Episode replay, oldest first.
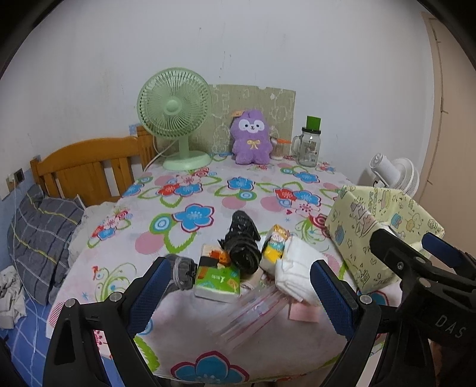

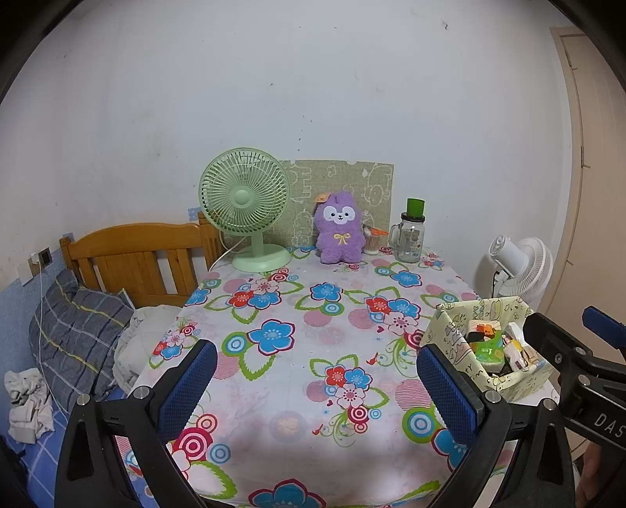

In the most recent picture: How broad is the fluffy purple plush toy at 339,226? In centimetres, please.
Side to side, the width of the fluffy purple plush toy at 339,226 is about 13.2 cm.

